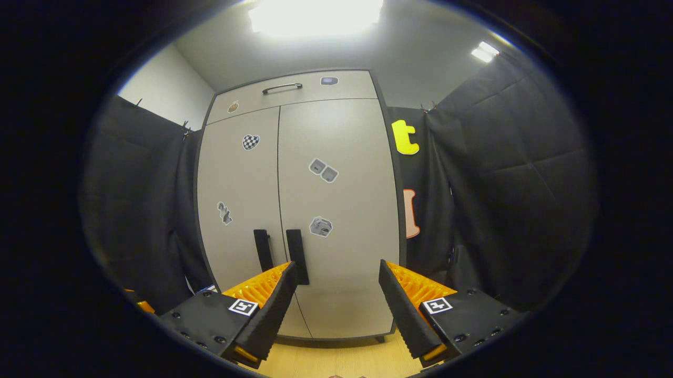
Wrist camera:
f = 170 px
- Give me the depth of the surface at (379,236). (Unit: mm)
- 321 mm
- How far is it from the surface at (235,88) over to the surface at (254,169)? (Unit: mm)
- 347 mm
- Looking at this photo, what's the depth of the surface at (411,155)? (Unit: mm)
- 1006 mm
